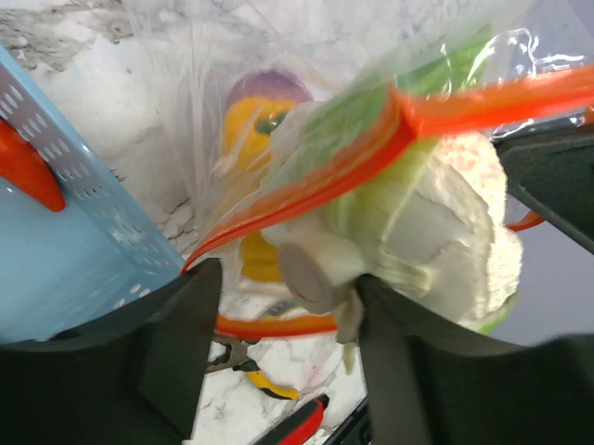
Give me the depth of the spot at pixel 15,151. 0.207m
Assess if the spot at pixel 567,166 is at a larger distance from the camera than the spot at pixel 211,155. no
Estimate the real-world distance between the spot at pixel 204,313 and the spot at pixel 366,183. 0.069m
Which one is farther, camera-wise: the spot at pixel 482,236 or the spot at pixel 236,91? the spot at pixel 236,91
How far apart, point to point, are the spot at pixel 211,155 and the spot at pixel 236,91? 0.067m
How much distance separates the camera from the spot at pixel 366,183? 0.112m
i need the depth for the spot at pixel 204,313 0.124m
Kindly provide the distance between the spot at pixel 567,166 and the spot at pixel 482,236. 0.047m
